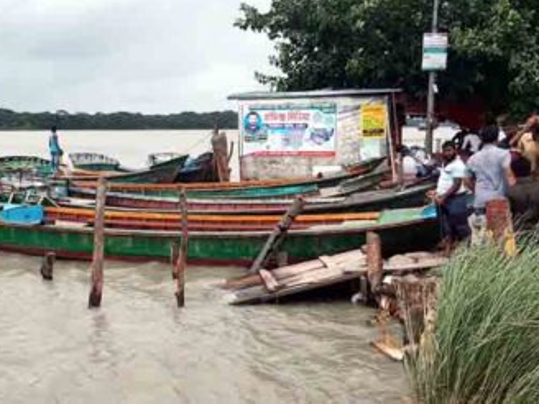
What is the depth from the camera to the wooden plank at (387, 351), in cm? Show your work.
Edge pixels: (371, 343), (404, 355)
Real span across the line of sight ~ 36.6 cm
Span in pixels = sqrt((404 - 371)**2 + (355 - 343)**2) = 35 px
Focal length ~ 800 px
Depth = focal length * real span / span in pixels = 800 * 36.6 / 35 = 836.6 cm
